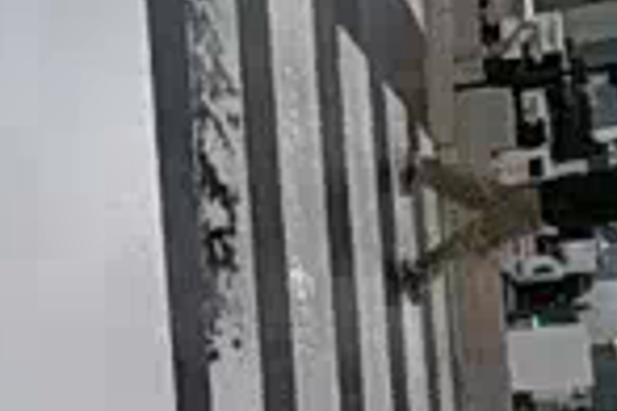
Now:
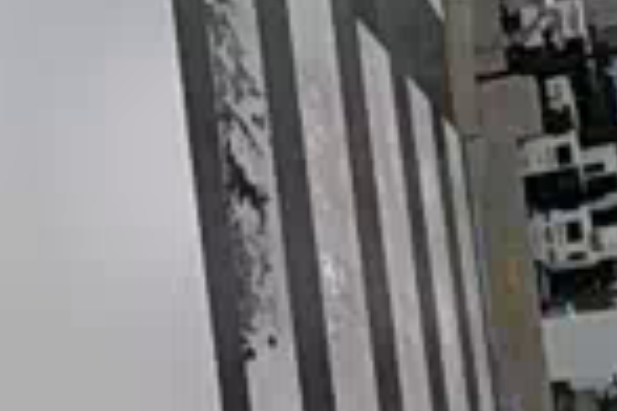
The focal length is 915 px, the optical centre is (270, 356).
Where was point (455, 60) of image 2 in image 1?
[433, 68]
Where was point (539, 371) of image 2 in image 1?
[501, 381]
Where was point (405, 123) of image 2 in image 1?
[380, 129]
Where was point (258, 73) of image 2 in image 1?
[235, 72]
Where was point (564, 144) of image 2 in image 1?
[536, 158]
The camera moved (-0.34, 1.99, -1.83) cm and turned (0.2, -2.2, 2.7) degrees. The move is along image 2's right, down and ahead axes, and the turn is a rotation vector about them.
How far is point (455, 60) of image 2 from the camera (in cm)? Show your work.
Same point in image 1: (433, 68)
Lens distortion: small
Corrected for the turn = (433, 68) rotated by (-0.2, 2.2, -2.7) degrees = (455, 61)
Shift in y = 61 - 60 = 1 px, too small to triangulate
Estimated depth ~ 649.6 cm
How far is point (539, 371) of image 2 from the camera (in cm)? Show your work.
Same point in image 1: (501, 381)
Lens distortion: small
Corrected for the turn = (501, 381) rotated by (-0.2, 2.2, -2.7) degrees = (540, 373)
Shift in y = 373 - 371 = 2 px, too small to triangulate
Estimated depth ~ 753.6 cm
